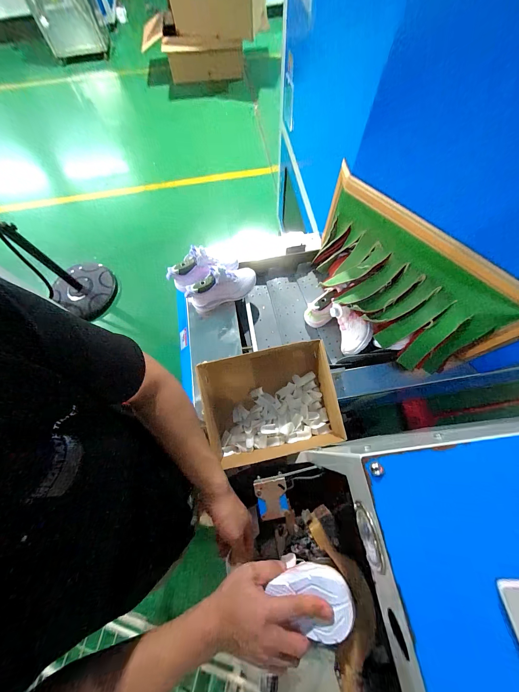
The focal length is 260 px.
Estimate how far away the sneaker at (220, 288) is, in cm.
79.7
